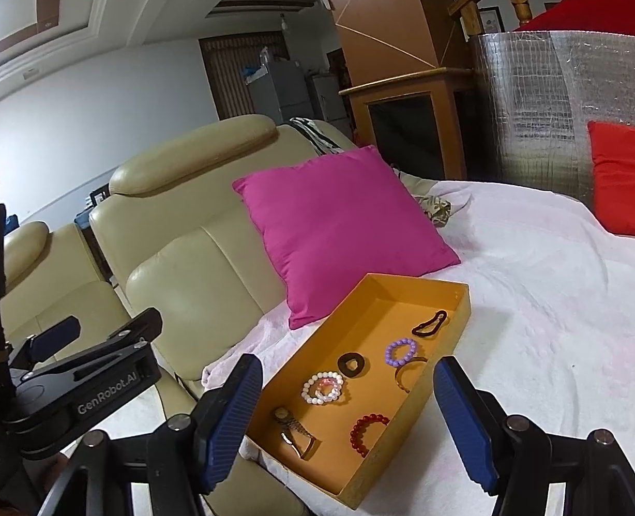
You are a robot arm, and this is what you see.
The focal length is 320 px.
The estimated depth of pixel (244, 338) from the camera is 64 cm.
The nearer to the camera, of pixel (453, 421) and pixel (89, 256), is pixel (453, 421).
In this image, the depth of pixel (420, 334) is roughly 47 cm.
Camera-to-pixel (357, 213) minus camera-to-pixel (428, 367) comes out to 28 cm.
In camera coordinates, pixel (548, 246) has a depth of 58 cm.
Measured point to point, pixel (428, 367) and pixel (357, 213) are 37 cm apart.
